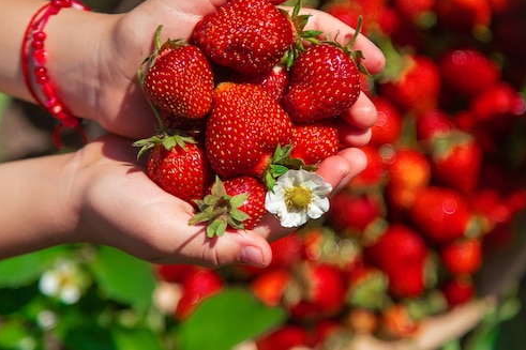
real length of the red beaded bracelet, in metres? About 0.059 m, I think.
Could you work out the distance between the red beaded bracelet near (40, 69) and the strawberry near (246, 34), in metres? My estimate is 0.108 m.
